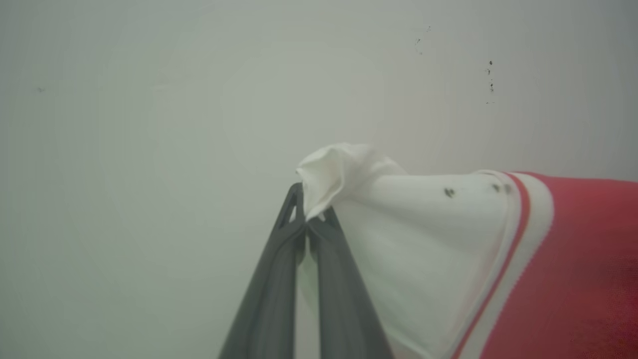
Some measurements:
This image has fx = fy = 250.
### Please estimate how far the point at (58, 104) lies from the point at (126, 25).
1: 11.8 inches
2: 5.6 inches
2: 5.6 inches

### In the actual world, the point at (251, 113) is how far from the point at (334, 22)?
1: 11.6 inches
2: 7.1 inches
2: 7.1 inches

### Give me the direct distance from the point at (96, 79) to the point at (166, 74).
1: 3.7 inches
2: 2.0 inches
1: 3.7 inches

